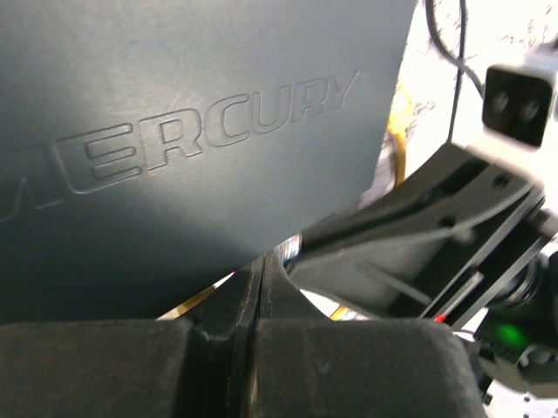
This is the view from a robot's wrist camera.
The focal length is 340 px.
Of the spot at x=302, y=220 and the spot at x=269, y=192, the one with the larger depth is the spot at x=302, y=220.
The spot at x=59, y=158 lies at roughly 5.6 centimeters from the camera.
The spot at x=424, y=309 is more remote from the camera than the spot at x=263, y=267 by 7.2 centimeters.
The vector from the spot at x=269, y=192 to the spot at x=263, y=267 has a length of 2.6 centimeters.
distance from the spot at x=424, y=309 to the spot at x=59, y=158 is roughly 18.1 centimeters
